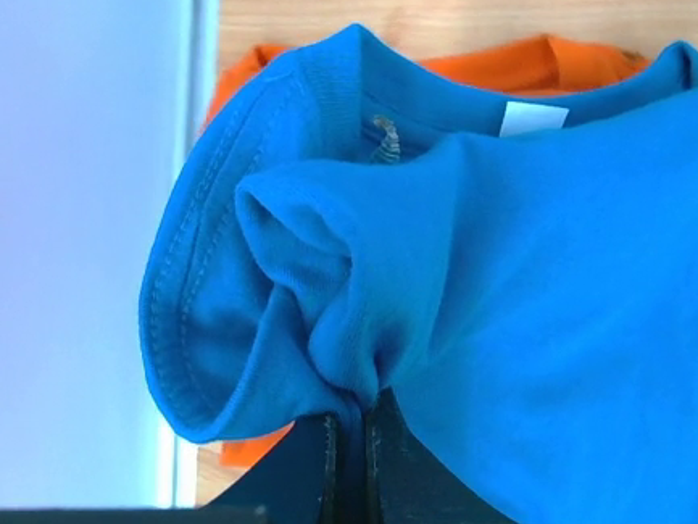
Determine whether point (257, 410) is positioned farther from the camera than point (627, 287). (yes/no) No.
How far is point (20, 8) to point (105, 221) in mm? Around 110 mm, point to point.
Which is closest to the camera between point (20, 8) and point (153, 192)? The nearer one is point (20, 8).
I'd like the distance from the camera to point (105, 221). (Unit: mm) 353 mm from the camera.
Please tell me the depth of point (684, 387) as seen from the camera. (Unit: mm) Its depth is about 220 mm.
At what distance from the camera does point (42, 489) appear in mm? It's roughly 325 mm from the lens.
